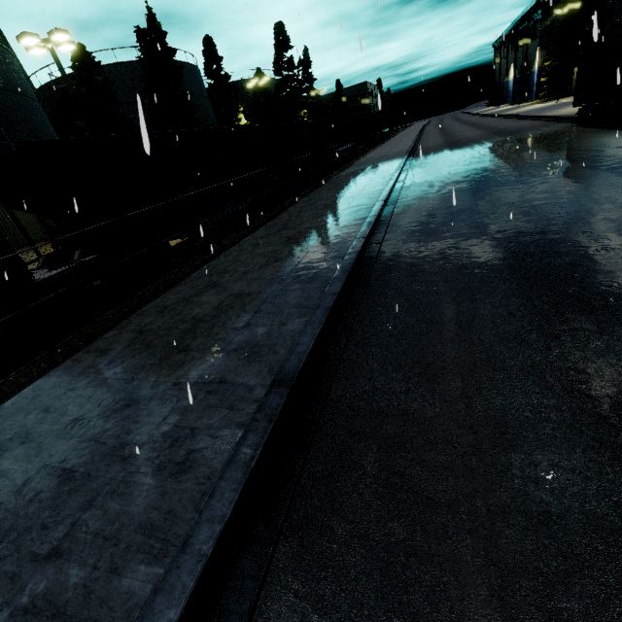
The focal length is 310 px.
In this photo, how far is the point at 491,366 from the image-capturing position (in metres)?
3.90

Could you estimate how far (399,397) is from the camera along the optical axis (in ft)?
12.5

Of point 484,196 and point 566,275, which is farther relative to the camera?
point 484,196

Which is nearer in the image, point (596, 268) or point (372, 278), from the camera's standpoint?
point (596, 268)

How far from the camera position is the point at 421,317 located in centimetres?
521

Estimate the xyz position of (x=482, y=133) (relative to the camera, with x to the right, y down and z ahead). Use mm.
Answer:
(16555, -17118, 30016)

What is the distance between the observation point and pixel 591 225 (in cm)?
672

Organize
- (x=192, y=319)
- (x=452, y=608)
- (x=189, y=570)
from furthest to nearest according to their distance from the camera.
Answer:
1. (x=192, y=319)
2. (x=189, y=570)
3. (x=452, y=608)

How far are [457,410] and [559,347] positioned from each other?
1.69 meters

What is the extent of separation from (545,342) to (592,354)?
465 millimetres

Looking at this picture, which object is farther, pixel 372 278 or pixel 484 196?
pixel 484 196

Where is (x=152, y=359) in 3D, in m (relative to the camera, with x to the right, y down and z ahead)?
(-2.86, 0.87, 5.60)

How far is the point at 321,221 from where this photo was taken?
39.9ft

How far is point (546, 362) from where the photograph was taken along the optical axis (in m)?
3.76

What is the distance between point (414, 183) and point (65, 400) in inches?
645

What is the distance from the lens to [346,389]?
4156mm

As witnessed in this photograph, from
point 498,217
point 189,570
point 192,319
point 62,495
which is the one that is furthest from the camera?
point 498,217

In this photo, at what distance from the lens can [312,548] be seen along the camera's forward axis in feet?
8.57

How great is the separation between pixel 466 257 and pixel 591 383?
4.03 meters

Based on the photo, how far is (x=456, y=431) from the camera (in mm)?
3242

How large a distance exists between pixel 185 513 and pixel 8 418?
429 cm

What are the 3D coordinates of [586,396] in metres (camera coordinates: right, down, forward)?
(2.87, 0.89, 3.24)

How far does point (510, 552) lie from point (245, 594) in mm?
2013
